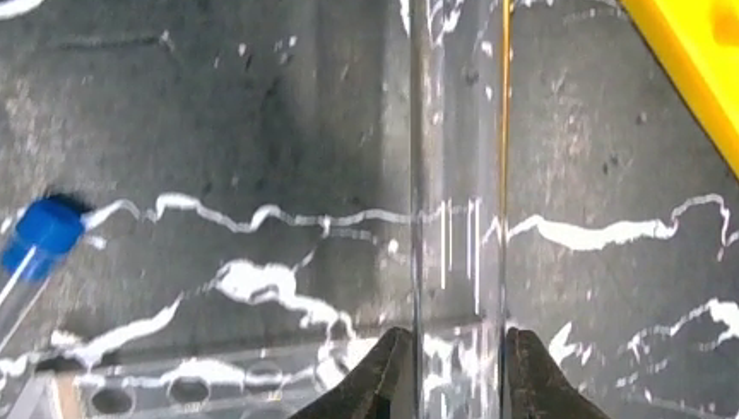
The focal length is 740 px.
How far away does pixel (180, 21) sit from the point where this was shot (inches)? ~7.5 in.
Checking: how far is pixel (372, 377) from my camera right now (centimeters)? ~11.0 cm.
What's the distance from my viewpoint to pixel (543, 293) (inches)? ~8.8 in.
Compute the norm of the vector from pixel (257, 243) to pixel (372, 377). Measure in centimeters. ~10.1 cm.
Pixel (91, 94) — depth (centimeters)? ~19.2 cm.
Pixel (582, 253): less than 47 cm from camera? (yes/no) Yes.
